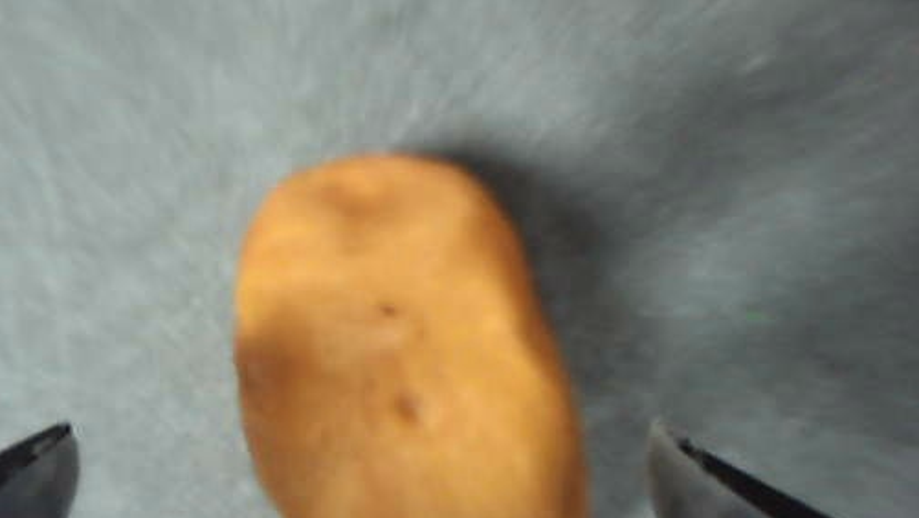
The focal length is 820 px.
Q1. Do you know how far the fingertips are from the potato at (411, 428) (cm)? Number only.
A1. 0.6

